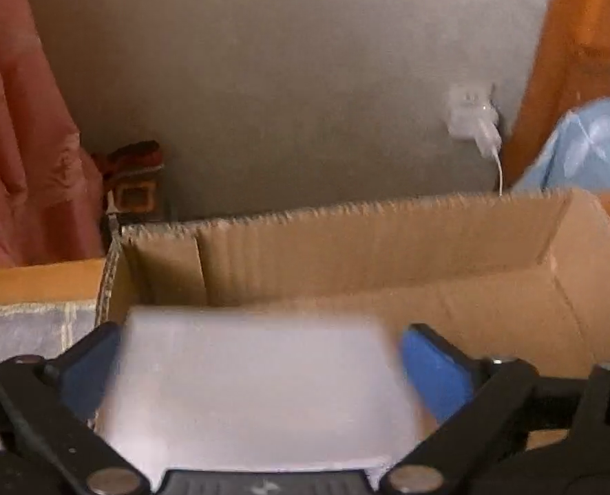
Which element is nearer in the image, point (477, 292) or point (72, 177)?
point (477, 292)

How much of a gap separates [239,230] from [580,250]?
0.189 meters

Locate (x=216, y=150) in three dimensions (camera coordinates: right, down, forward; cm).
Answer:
(-14.9, -16.4, 84.8)

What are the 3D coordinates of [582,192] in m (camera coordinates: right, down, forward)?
(0.155, -0.028, 0.256)

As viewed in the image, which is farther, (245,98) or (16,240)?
(245,98)

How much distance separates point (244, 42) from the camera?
2.329 ft

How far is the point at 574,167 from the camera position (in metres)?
0.627

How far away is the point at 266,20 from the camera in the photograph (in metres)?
0.689

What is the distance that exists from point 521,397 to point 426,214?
0.172 meters

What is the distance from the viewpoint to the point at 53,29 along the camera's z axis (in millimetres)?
635

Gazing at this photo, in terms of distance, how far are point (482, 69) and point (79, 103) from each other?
671 millimetres

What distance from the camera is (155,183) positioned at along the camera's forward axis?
0.800 meters

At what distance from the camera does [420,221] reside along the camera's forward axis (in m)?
0.253

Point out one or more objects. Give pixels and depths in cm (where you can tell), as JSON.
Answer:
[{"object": "white rectangular box", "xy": [257, 394]}, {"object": "open cardboard box", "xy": [408, 256], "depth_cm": 27.0}]

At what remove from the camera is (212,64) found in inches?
28.69

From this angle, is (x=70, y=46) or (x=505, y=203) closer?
(x=505, y=203)

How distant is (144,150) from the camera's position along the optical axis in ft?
2.605

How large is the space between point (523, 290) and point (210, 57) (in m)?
0.595
